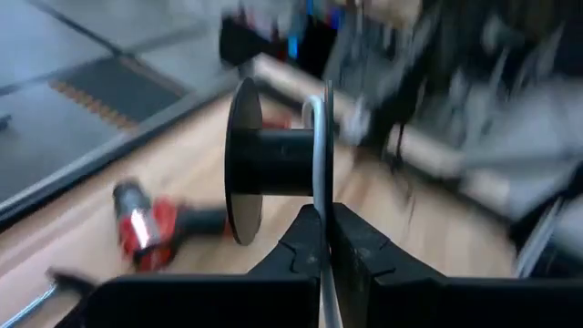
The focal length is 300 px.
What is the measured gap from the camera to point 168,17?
9.677 feet

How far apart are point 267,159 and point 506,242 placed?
27.93 inches

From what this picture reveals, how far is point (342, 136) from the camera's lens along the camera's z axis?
72.5 centimetres

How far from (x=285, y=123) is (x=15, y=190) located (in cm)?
136.5

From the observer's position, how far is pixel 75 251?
1.287 feet

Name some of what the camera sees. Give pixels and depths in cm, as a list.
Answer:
- black spool [260, 164]: 12.3 cm

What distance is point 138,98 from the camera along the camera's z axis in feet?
6.374

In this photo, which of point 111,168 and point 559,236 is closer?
point 111,168

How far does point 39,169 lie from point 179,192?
1.363 m

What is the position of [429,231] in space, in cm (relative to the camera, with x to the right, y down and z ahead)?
(27.3, 13.1, 58.9)

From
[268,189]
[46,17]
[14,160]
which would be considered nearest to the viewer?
[268,189]

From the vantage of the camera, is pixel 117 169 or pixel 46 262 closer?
pixel 46 262

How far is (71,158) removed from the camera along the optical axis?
148.3 centimetres

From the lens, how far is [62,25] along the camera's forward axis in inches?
92.18

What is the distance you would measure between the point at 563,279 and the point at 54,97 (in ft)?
7.942

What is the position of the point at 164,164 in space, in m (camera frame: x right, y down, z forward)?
(-0.233, -0.004, 0.533)

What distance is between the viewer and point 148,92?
201.8cm

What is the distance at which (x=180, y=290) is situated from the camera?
3.5 cm
